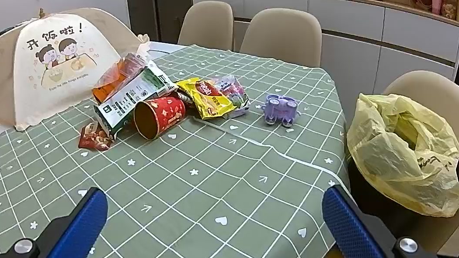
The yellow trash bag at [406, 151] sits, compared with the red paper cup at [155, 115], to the right in the photo.
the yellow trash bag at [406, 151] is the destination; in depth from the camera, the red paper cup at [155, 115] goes closer
